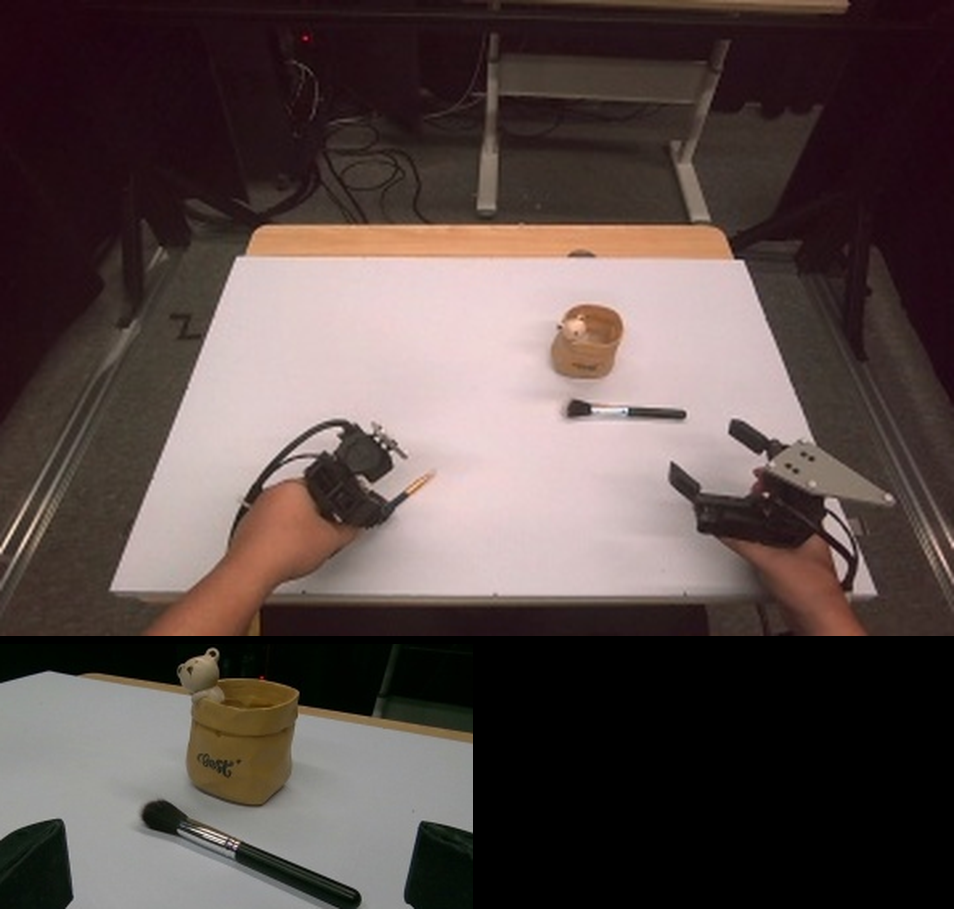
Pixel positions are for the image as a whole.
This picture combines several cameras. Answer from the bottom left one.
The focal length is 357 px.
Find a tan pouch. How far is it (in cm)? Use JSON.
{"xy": [240, 746], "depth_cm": 24.5}
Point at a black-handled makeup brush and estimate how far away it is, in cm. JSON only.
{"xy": [253, 857], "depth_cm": 20.9}
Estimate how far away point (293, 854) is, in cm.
22.7
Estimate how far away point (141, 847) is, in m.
0.237
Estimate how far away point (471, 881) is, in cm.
7.3
